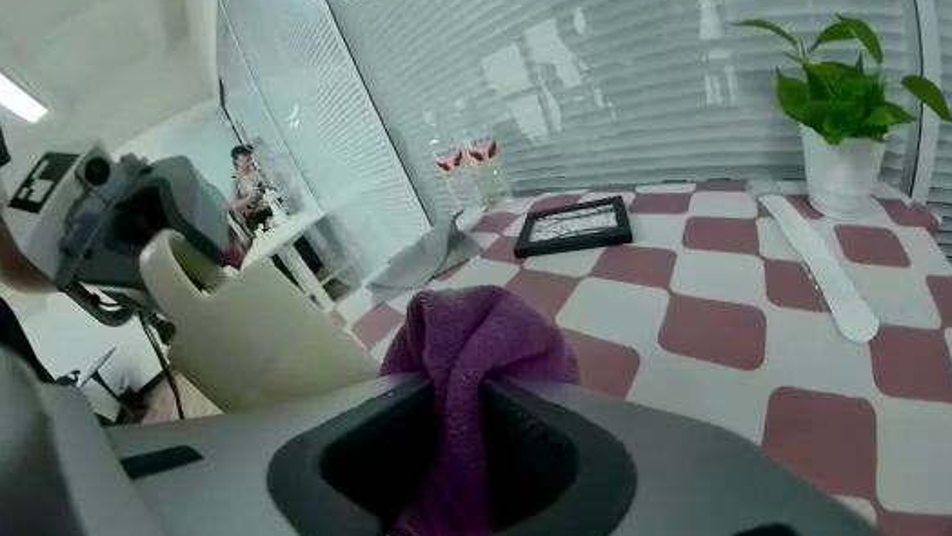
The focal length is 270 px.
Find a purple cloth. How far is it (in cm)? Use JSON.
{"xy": [466, 335], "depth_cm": 10.4}
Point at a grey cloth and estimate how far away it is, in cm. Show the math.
Location: (446, 244)
Edges: (371, 291), (464, 234)
Size in pixels = sqrt((464 - 371)**2 + (291 - 234)**2) = 109 px
True size ~ 19.3 cm
Depth = focal length * true size / size in pixels = 270 * 19.3 / 109 = 47.8 cm
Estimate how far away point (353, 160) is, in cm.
101.4
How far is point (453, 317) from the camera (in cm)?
10.7
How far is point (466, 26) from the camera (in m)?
0.466
